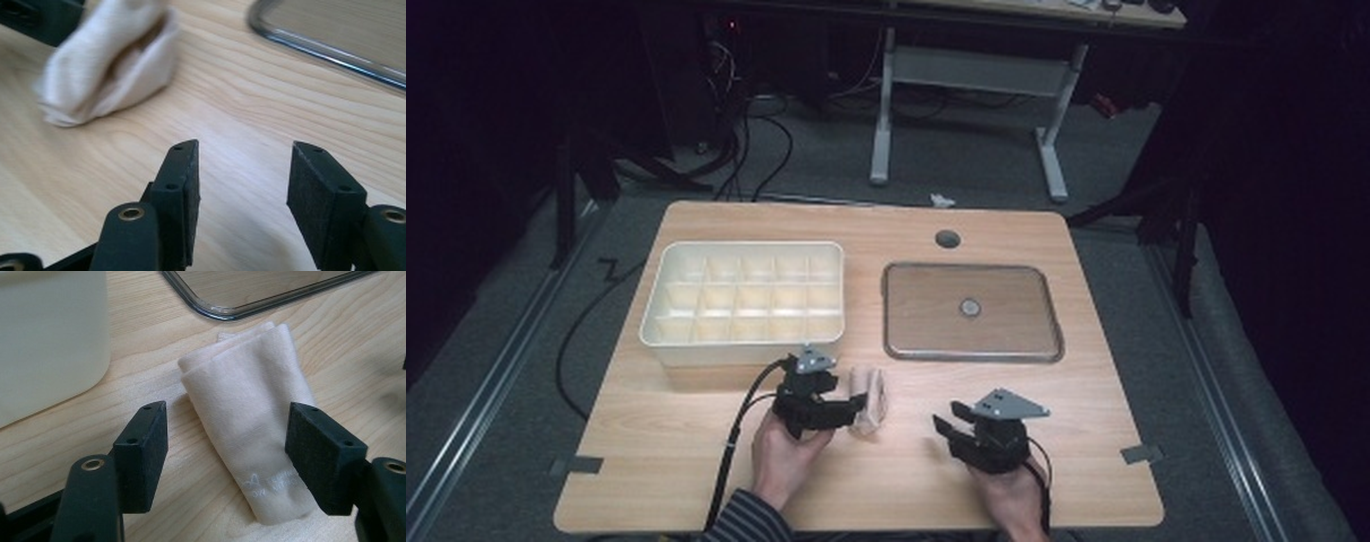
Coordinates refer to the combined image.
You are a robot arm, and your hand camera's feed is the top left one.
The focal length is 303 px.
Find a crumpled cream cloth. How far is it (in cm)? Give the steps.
Pixel: (111, 62)
Edges: (43, 76), (177, 27)
Apparent size = √((177 − 43)² + (76 − 27)²) = 143 px
Real size ≈ 7.5 cm
Distance = focal length × real size ÷ apparent size = 303 × 7.5 ÷ 143 = 15.9 cm
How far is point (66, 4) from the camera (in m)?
0.159
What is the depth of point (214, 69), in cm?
18.2
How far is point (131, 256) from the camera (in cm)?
5.5
